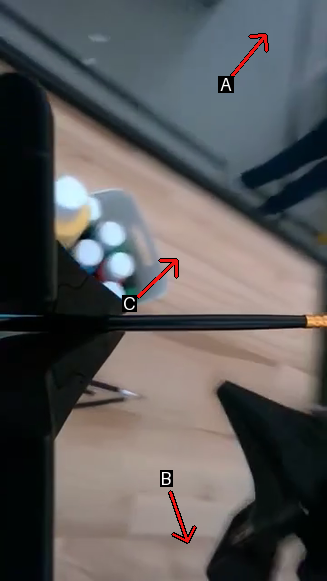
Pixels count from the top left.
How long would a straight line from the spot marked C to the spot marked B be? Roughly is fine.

16 in

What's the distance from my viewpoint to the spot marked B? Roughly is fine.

15 in

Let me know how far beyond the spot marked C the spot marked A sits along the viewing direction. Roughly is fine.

75 in

